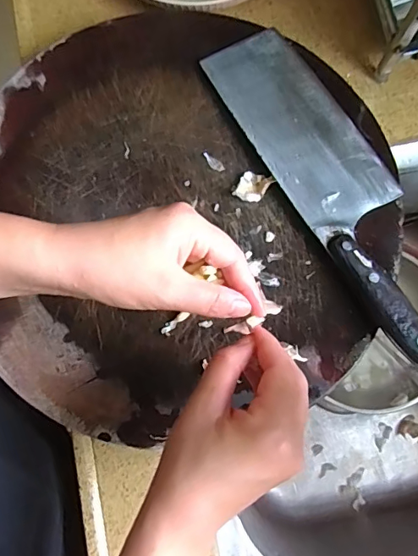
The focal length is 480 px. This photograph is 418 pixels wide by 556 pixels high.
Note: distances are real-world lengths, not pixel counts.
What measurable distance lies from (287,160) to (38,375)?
25.5 cm

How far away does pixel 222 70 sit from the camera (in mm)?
405

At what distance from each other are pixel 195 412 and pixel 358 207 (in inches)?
8.45

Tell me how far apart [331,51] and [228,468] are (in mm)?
398

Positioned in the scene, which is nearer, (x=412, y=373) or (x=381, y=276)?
(x=381, y=276)

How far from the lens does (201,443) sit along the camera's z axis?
24.3 cm

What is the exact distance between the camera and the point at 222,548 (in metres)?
0.395

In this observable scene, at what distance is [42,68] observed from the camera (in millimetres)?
413

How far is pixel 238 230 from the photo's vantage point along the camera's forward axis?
383 mm

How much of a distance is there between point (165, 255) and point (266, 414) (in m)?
0.097

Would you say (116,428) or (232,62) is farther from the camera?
(232,62)

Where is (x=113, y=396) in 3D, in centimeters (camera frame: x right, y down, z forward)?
(-7.1, 8.8, 35.3)

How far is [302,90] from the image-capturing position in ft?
1.317

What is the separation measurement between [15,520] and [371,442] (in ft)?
1.398

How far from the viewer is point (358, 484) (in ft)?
1.823

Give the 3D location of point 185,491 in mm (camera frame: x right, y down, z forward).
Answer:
(-12, 109, 239)

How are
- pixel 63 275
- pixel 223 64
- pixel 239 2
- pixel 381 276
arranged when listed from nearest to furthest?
1. pixel 63 275
2. pixel 381 276
3. pixel 223 64
4. pixel 239 2

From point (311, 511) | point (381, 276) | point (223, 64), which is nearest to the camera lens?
point (381, 276)

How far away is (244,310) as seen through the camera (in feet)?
0.914

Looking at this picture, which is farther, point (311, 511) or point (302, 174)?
point (311, 511)

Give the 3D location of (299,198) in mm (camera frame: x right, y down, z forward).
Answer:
(71, -62, 375)

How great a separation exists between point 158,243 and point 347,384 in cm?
38.2

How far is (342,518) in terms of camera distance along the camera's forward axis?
533 millimetres
